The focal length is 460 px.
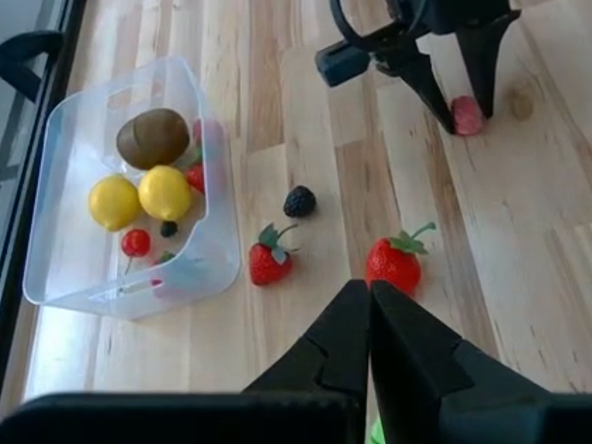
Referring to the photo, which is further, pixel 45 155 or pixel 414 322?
pixel 45 155

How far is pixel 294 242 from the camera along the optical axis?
0.361 meters

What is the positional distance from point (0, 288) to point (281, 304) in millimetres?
267

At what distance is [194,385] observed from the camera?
339 mm

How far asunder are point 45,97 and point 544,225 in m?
0.547

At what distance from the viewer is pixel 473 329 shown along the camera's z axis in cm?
28.4

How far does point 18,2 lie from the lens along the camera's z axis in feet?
9.194

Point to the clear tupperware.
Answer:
(59, 108)

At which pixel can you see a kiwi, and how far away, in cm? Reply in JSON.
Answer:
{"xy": [152, 135], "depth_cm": 40.2}

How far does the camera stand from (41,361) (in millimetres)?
400

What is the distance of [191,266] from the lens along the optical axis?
0.325 meters

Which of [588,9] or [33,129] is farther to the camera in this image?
[33,129]

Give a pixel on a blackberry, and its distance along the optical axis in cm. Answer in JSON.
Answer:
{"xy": [300, 201], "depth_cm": 35.3}

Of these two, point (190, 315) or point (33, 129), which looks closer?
point (190, 315)

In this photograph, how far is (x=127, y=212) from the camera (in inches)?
15.66

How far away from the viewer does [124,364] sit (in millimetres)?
370

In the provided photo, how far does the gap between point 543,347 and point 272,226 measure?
20.3 cm

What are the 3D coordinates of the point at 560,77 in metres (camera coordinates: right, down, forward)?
(0.206, -0.112, 0.337)

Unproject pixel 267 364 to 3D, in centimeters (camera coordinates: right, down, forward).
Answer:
(-1.9, 10.1, 32.5)

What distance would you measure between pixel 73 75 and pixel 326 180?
383 millimetres
